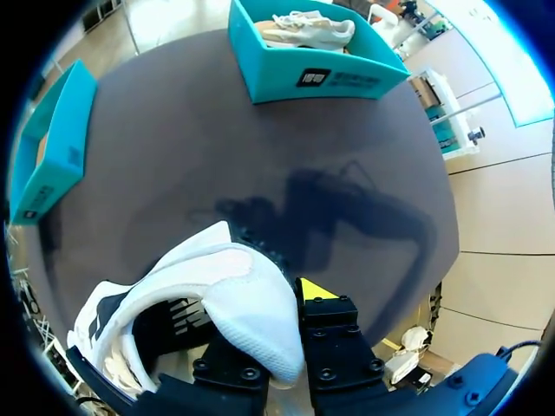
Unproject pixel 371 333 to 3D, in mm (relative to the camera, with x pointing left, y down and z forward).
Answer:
(-209, 307, 359)

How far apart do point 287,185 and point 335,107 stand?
22.5cm

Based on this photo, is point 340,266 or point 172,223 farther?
point 340,266

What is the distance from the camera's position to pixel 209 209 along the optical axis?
27.6 cm

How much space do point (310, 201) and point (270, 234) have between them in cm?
9.1

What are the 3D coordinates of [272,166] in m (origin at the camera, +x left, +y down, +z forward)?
(0.030, -0.081, 0.310)

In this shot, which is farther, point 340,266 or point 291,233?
point 340,266

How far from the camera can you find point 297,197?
0.32 m

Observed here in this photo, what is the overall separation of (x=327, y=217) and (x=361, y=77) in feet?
1.02

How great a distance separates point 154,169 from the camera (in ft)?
0.81

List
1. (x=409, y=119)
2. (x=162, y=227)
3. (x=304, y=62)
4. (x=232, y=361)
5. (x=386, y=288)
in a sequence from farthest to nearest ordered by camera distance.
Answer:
(x=409, y=119) → (x=386, y=288) → (x=162, y=227) → (x=304, y=62) → (x=232, y=361)

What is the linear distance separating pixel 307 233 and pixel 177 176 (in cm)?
24.8

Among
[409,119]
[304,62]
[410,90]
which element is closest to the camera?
[304,62]

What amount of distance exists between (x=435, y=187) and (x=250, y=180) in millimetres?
581

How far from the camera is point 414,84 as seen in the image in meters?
0.97

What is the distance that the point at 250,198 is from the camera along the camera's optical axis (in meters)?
0.30

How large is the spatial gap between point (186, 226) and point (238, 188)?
10.9 centimetres

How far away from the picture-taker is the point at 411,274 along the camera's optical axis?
406 millimetres

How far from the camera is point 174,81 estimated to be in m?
0.26

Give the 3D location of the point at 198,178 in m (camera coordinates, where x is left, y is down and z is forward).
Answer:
(0.152, -0.057, 0.272)

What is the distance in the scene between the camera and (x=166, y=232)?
252 millimetres

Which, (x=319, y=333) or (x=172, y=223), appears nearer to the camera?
(x=319, y=333)

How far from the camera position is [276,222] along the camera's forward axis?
0.31 m
